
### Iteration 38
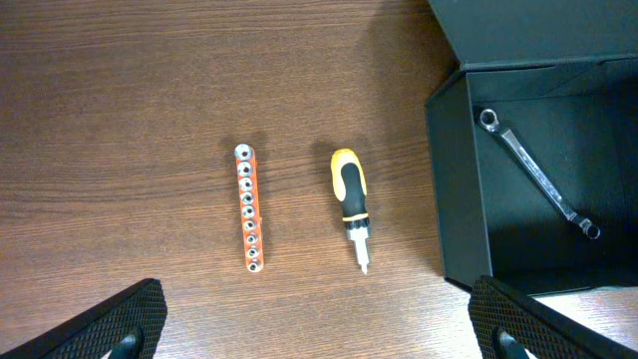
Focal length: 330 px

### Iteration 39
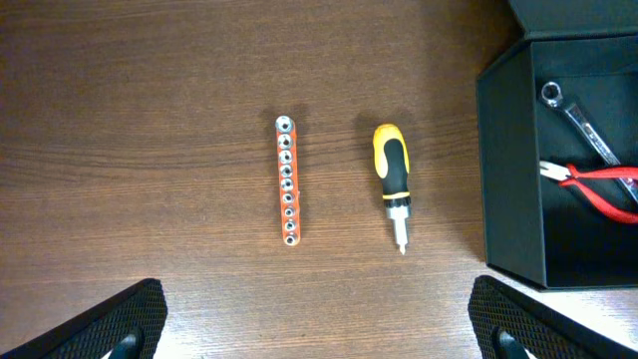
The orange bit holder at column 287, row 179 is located 21.0cm from the end effector's fingertips.

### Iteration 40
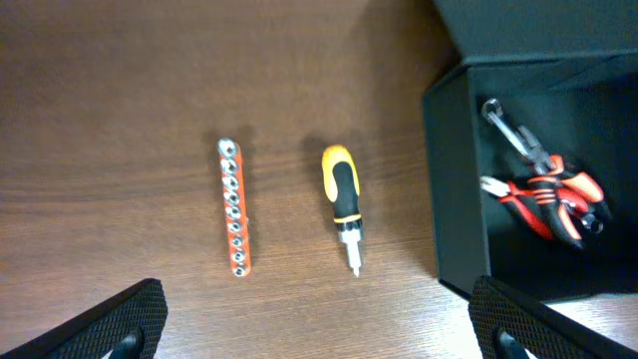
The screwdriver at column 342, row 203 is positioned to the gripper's right.

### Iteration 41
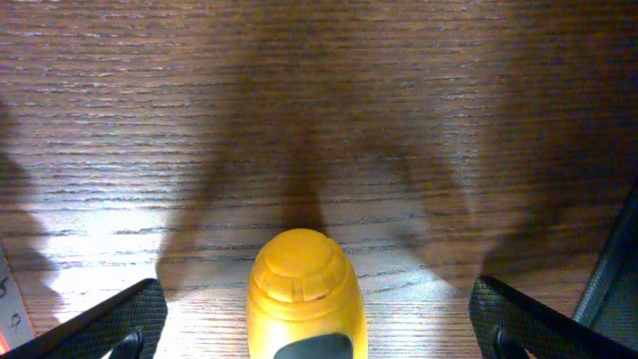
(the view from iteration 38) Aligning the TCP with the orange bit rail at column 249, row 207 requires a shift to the left.
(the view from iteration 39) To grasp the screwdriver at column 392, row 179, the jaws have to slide right.
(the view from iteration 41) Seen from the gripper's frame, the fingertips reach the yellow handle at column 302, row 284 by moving 0.3cm left, 2.3cm up and 1.9cm back.
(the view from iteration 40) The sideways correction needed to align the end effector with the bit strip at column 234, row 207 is 7.4cm left.
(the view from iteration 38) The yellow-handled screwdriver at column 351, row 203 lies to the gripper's right.
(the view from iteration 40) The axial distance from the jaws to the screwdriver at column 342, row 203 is 17.2cm.
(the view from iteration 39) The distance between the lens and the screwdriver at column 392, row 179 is 28.5cm.
